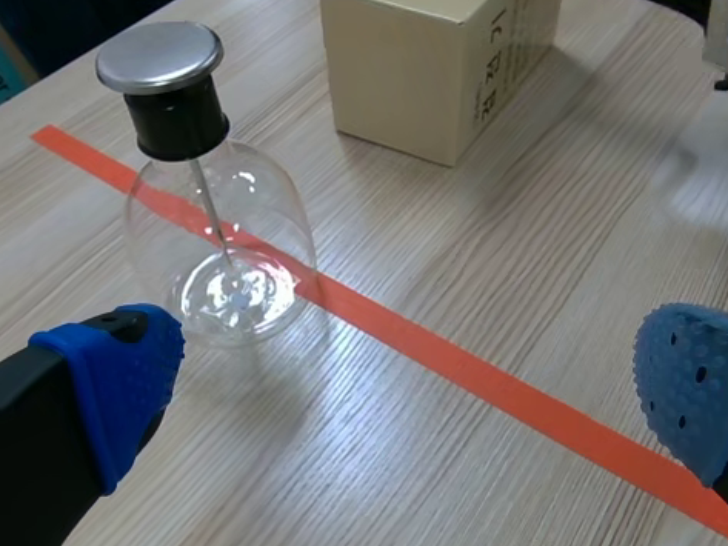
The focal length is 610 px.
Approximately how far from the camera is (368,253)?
369 millimetres

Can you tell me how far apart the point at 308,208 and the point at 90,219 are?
0.489 feet

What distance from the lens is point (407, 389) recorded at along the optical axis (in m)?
0.31

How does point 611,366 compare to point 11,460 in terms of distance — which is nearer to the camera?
point 11,460

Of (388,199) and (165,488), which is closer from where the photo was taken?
(165,488)

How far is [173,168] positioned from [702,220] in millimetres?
305

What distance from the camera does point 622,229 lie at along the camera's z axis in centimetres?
36.6

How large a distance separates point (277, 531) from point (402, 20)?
0.924 ft

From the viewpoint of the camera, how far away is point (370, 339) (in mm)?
328

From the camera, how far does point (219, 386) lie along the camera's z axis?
1.039 feet

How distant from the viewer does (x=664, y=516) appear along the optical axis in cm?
25.8

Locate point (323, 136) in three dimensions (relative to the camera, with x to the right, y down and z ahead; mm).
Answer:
(-29, -99, 445)

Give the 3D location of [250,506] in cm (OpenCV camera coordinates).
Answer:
(-5.3, 10.9, 27.4)

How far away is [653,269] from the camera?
34.4 cm

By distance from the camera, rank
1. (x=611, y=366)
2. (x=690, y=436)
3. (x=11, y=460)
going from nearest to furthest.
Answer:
(x=11, y=460) < (x=690, y=436) < (x=611, y=366)

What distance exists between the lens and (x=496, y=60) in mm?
400

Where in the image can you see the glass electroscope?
[211,219]

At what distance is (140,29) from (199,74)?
0.04m
